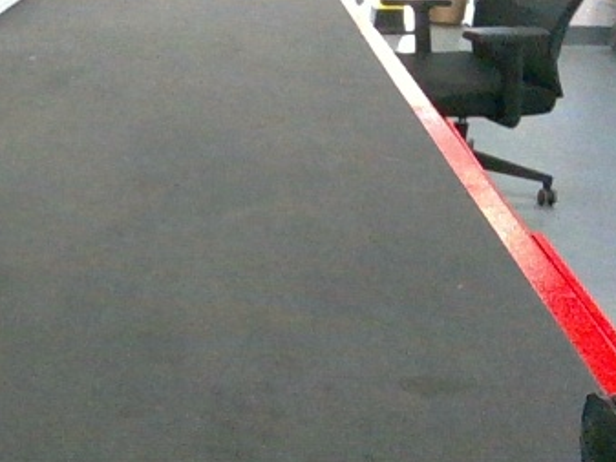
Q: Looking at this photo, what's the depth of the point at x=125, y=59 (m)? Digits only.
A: 1.013
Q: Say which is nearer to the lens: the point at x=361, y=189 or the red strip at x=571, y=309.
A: red strip at x=571, y=309
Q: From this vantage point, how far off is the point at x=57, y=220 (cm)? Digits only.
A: 59.6
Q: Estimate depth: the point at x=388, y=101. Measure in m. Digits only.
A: 0.926
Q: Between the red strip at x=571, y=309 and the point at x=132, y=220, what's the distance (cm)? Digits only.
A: 34.3
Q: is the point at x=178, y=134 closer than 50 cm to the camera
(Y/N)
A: N.
